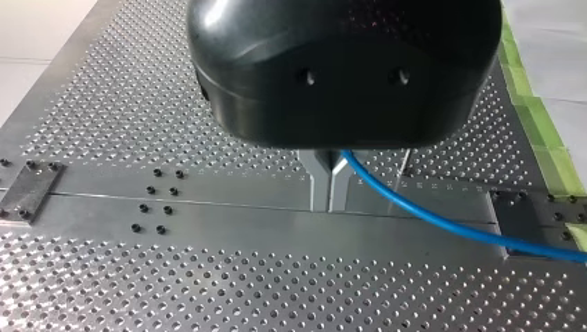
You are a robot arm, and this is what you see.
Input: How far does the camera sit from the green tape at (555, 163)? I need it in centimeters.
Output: 60.5 cm
